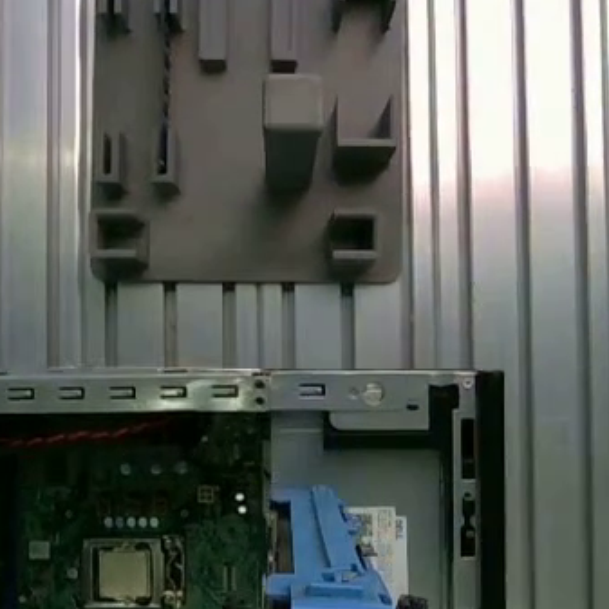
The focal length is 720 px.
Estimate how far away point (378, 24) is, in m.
0.48
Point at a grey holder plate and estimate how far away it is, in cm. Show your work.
Position in the image: (241, 96)
Opposite edges: (95, 114), (402, 116)
Size in pixels = sqrt((402 - 95)**2 + (116 - 114)**2) = 307 px
True size ~ 20.2 cm
Depth = focal length * true size / size in pixels = 720 * 20.2 / 307 = 47.4 cm
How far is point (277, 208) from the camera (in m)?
0.47
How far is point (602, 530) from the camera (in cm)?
47.6
